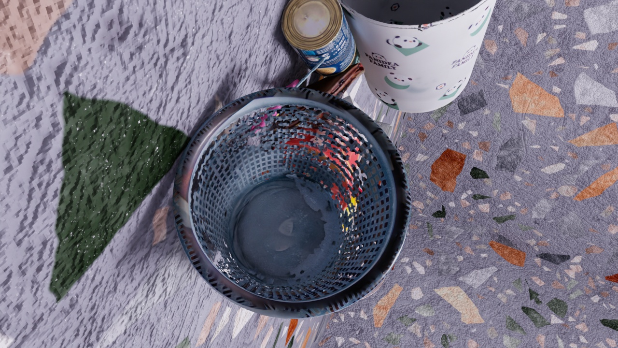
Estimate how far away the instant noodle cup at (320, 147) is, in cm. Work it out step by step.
Opposite edges: (278, 125), (362, 192)
Actual size across the line of sight ≈ 15.9 cm
Apparent size = √((362 − 278)² + (192 − 125)²) = 107 px
Focal length ≈ 440 px
Distance from the camera = focal length × actual size ÷ apparent size = 440 × 15.9 ÷ 107 = 65.4 cm
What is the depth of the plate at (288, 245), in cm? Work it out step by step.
Opposite edges: (236, 238), (341, 238)
Actual size across the line of sight ≈ 18.8 cm
Apparent size = 341 − 236 = 105 px
Distance from the camera = focal length × actual size ÷ apparent size = 440 × 18.8 ÷ 105 = 78.8 cm
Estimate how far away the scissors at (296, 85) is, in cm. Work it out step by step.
Opposite edges: (327, 55), (260, 125)
Actual size across the line of sight ≈ 12.1 cm
Apparent size = √((327 − 260)² + (125 − 55)²) = 97 px
Distance from the camera = focal length × actual size ÷ apparent size = 440 × 12.1 ÷ 97 = 54.9 cm
